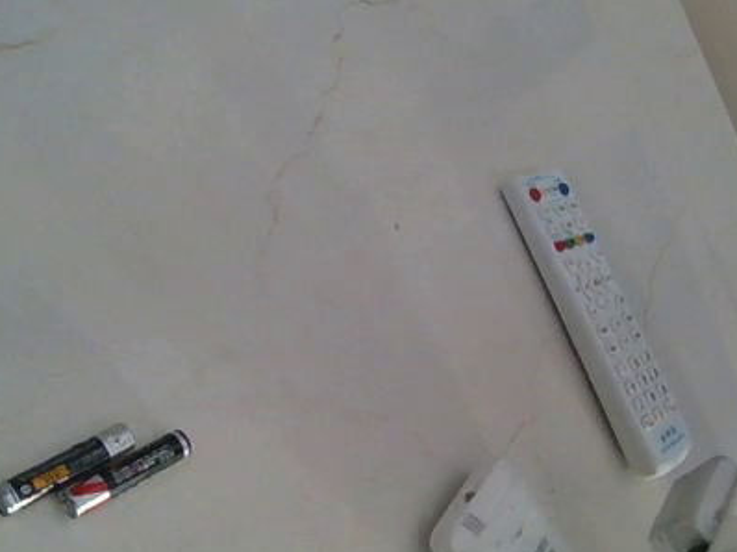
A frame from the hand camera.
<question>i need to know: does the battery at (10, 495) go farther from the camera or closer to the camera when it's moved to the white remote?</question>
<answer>farther</answer>
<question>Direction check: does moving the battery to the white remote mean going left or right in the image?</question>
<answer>right</answer>
